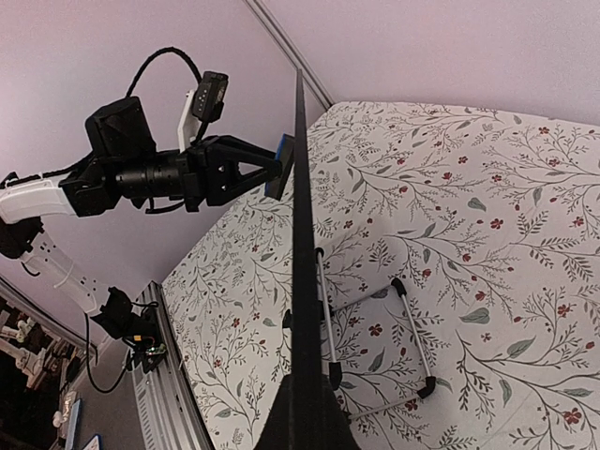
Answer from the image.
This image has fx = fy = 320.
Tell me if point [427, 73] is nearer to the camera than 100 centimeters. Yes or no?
Yes
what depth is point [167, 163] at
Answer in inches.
13.2 inches.
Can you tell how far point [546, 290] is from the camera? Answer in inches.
Roughly 10.2 inches.
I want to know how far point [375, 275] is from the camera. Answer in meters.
About 0.416 meters from the camera.
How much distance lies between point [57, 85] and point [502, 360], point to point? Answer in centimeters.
Roughly 95.0 centimeters in a straight line.
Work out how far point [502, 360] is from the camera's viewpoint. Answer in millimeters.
249 millimeters, roughly.
